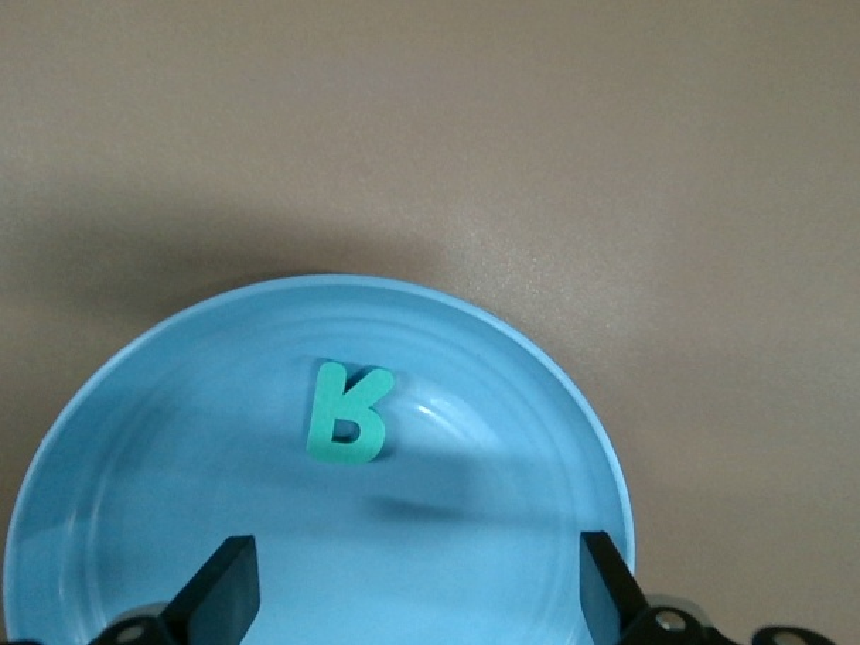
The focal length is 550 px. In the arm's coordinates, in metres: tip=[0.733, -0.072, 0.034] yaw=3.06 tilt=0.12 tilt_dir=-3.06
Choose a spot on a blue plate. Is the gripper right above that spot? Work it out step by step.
Blue plate: at (128, 425)
Going straight down, the gripper lands at: (414, 502)
Error right in the image ≈ -0.090 m
Error up in the image ≈ 0.034 m
Image right, in the arm's axes = (cos(yaw), sin(yaw)) = (cos(3.06), sin(3.06)) = (-0.997, 0.082)
Image up, in the arm's axes = (-sin(yaw), cos(yaw)) = (-0.082, -0.997)
Move = error right * image right + error up * image up = -0.090 * (-0.997, 0.082) + 0.034 * (-0.082, -0.997) = (0.087, -0.041) m
Target = tip + move = (0.733, -0.072) + (0.087, -0.041) = (0.820, -0.113) m
Distance to move = sqrt(0.087^2 + (-0.041)^2) = 0.096 m
Lined up (within 0.02 m)? 0.096 >= 0.02, so no
